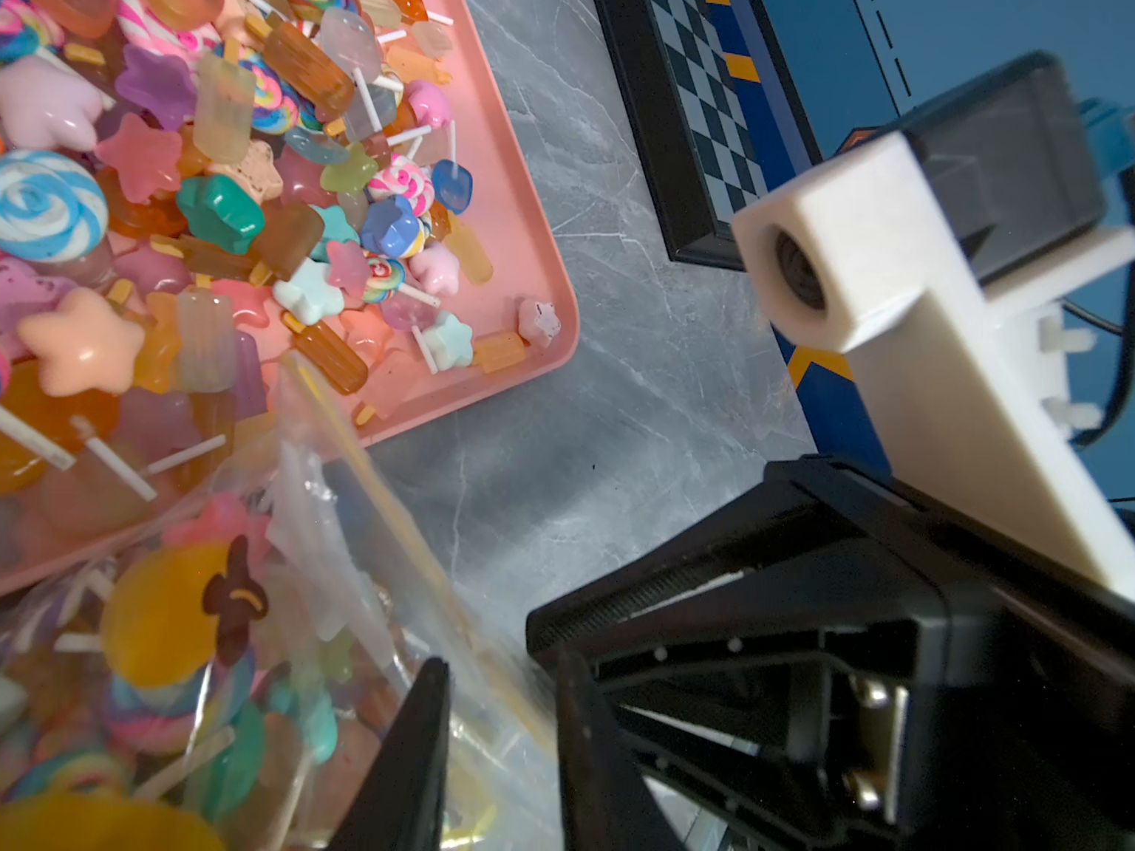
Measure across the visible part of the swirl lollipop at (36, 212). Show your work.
Physical span ≈ 2.7 cm
Opposite edges: (15, 256), (64, 157)
Span in the image = sqrt((64 - 15)^2 + (256 - 157)^2) = 110 px
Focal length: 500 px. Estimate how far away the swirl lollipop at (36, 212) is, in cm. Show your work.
Depth = focal length * physical span / span in the image = 500 * 2.7 / 110 = 12.3 cm
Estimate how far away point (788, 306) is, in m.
0.105
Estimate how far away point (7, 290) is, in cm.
11.6
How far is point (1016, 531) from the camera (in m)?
0.100
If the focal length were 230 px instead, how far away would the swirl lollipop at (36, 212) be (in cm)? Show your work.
Depth = focal length * physical span / span in the image = 230 * 2.7 / 110 = 5.6 cm
